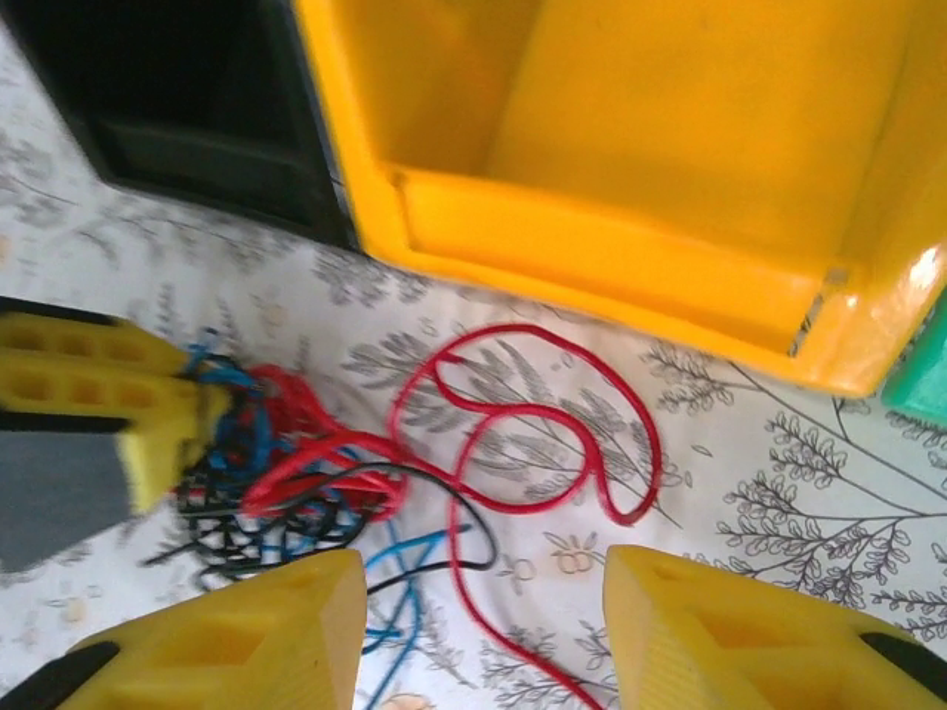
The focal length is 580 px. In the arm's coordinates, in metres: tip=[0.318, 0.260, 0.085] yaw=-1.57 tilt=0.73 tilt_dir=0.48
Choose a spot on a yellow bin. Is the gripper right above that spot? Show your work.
Yellow bin: at (592, 272)
Going straight down, the gripper lands at: (579, 531)
Error right in the picture ≈ 0.015 m
Error up in the picture ≈ 0.057 m
Picture right, in the arm's axes = (cos(yaw), sin(yaw)) = (cos(-1.57), sin(-1.57)) = (0.001, -1.000)
Picture up, in the arm's axes = (-sin(yaw), cos(yaw)) = (1.000, 0.001)
Move = error right * picture right + error up * picture up = 0.015 * (0.001, -1.000) + 0.057 * (1.000, 0.001) = (0.057, -0.015) m
New position = tip + move = (0.318, 0.260) + (0.057, -0.015) = (0.375, 0.245) m
Length of the move = sqrt(0.057^2 + (-0.015)^2) = 0.059 m
Lined up (within 0.02 m)? 0.059 >= 0.02, so no
